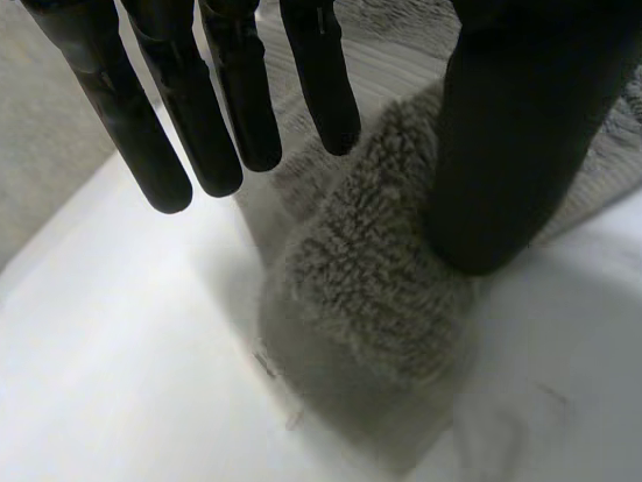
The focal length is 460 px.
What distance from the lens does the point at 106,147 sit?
1.817 ft

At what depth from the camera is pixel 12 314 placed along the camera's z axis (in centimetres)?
39.0

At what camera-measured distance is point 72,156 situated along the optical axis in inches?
21.32

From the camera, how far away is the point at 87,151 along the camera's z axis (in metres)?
0.547
